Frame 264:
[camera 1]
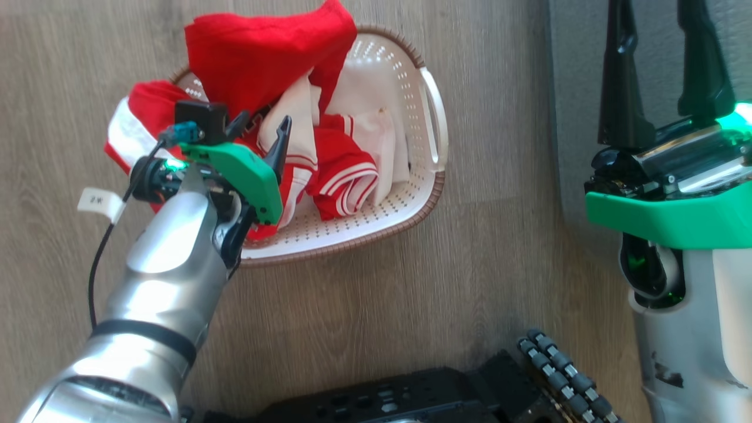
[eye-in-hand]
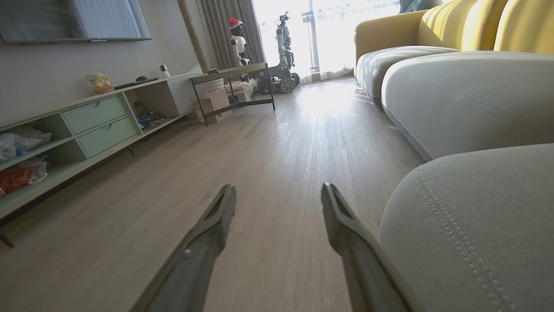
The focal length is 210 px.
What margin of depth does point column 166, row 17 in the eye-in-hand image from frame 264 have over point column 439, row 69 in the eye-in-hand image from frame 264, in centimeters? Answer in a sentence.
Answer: From the viewpoint, point column 166, row 17 in the eye-in-hand image from frame 264 is farther than point column 439, row 69 in the eye-in-hand image from frame 264 by approximately 157.7 cm.
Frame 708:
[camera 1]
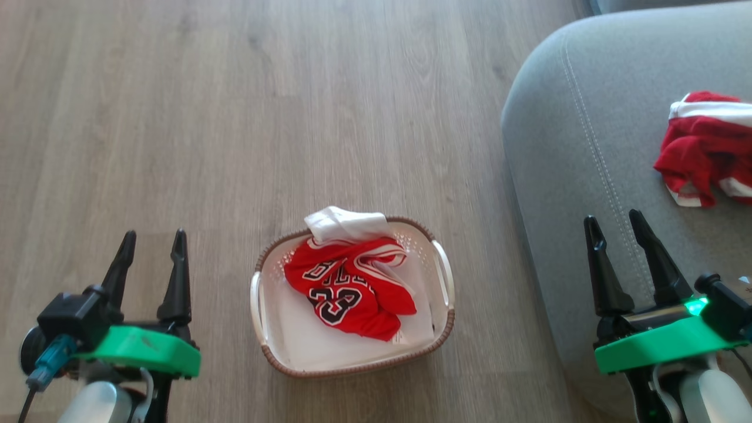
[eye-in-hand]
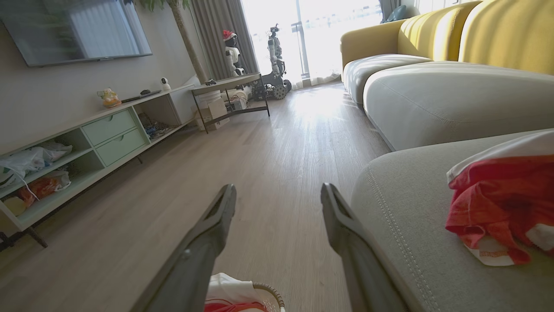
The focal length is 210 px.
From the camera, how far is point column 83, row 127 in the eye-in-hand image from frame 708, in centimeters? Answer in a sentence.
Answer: The estimated depth of point column 83, row 127 in the eye-in-hand image from frame 708 from the camera is 128.2 cm.
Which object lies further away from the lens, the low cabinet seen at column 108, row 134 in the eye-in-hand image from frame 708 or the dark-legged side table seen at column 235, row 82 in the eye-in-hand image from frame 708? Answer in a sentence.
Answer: Comparing the low cabinet seen at column 108, row 134 in the eye-in-hand image from frame 708 with the dark-legged side table seen at column 235, row 82 in the eye-in-hand image from frame 708, the object at greater depth is the dark-legged side table.
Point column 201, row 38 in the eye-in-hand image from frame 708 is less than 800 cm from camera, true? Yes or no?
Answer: Yes.
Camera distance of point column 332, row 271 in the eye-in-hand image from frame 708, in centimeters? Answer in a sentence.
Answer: The depth of point column 332, row 271 in the eye-in-hand image from frame 708 is 63.0 cm.
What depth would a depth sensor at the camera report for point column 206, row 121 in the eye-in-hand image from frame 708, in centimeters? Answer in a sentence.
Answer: Measured from the camera, point column 206, row 121 in the eye-in-hand image from frame 708 is 230.5 cm away.
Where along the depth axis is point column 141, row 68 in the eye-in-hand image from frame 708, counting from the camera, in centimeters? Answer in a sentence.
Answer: Looking through the camera, point column 141, row 68 in the eye-in-hand image from frame 708 is about 214.7 cm away.
